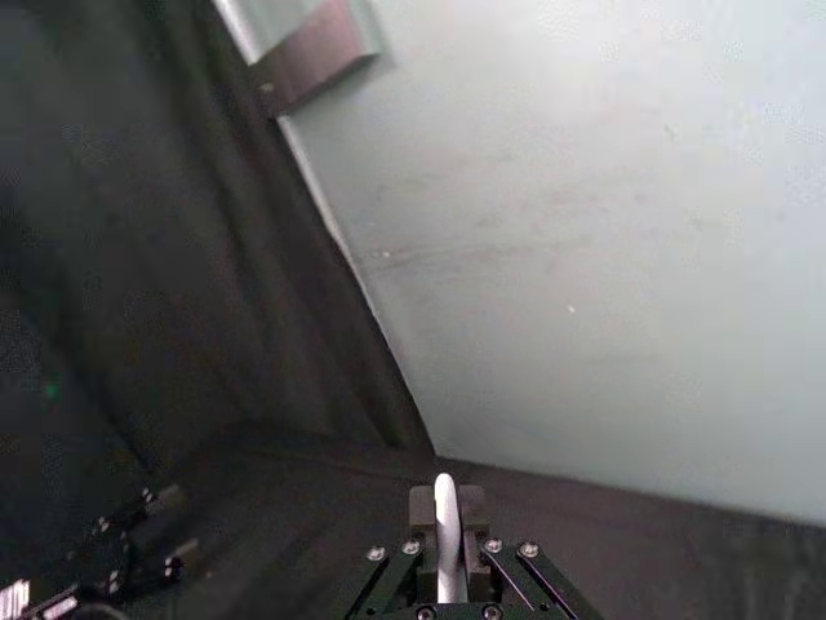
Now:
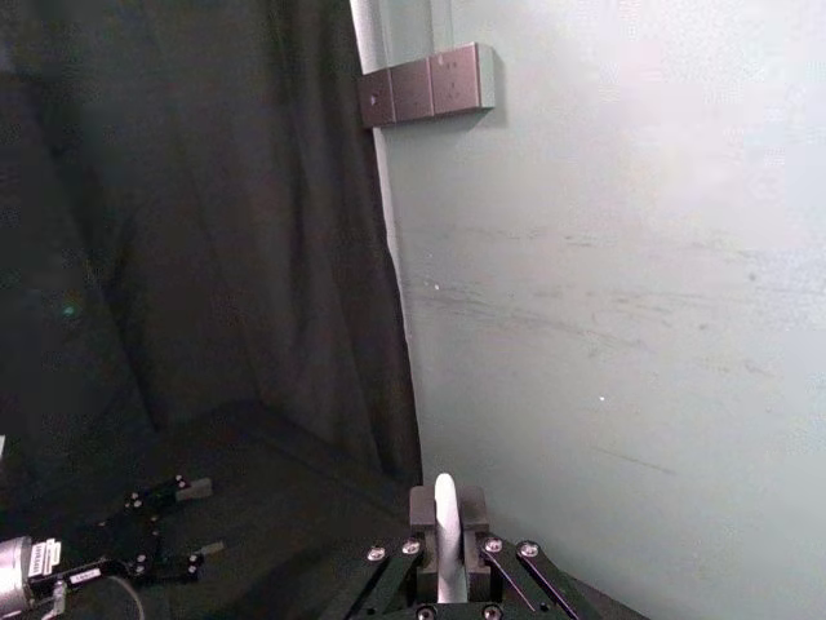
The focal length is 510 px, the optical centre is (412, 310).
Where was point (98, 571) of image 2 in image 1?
[73, 601]
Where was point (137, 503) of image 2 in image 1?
[104, 526]
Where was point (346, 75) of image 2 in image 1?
[235, 72]
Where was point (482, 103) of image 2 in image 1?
[364, 51]
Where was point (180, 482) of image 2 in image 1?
[147, 496]
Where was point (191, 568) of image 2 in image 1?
[168, 571]
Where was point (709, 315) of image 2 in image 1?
[641, 184]
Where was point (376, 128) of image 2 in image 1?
[280, 116]
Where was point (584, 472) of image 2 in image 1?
[579, 388]
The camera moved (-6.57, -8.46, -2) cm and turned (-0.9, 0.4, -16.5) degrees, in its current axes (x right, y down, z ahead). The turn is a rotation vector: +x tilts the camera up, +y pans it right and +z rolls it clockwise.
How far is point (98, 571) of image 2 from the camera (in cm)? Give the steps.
Match in image 1: (73, 601)
Lens distortion: small
Without the rotation = (73, 601) rotated by (0.9, -0.4, 16.5) degrees = (3, 484)
Parallax in x = 3 - 98 = -95 px
Pixels from centre = 3 - 412 = -409 px
Depth = (focal length * move right - pixels from centre * move ahead) / parallax = (510 * (-6.57) - (-409) * (-2)) / (-95) = (-3350.7 - 818) / (-95) = -4168.7 / (-95) = 43.9 cm
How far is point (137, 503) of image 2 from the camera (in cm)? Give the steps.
Match in image 1: (104, 526)
Lens distortion: small
Without the rotation = (104, 526) rotated by (0.9, -0.4, 16.5) degrees = (53, 421)
Parallax in x = 53 - 137 = -84 px
Pixels from centre = 53 - 412 = -359 px
Depth = (focal length * move right - pixels from centre * move ahead) / parallax = (510 * (-6.57) - (-359) * (-2)) / (-84) = (-3350.7 - 718) / (-84) = -4068.7 / (-84) = 48.4 cm
